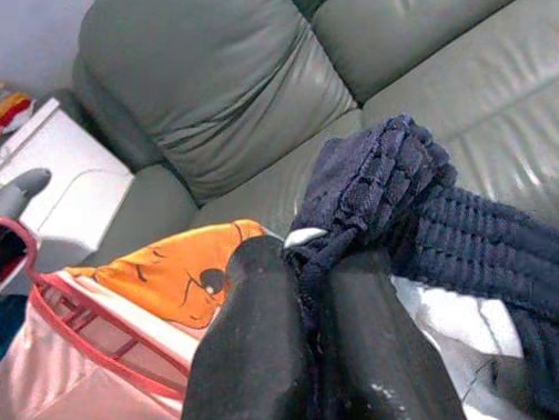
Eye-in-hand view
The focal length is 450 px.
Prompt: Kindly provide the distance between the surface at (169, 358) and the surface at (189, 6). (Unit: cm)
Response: 76.5

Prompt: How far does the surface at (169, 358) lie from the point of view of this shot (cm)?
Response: 43.2

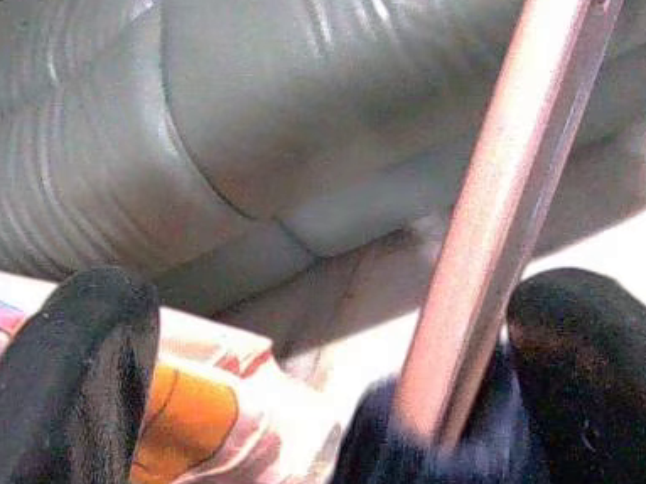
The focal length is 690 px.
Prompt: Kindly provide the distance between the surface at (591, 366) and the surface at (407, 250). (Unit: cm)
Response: 83.3

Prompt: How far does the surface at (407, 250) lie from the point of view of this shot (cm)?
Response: 90.8

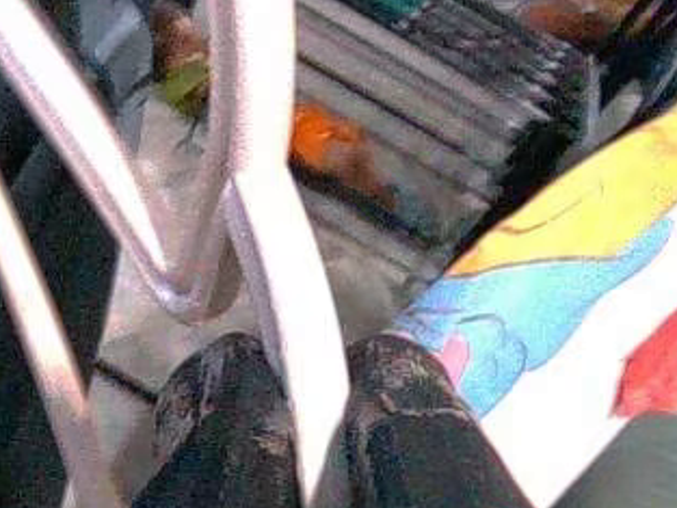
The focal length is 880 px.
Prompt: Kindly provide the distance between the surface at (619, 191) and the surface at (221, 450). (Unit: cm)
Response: 36.9

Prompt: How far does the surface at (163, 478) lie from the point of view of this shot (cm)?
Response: 6.9

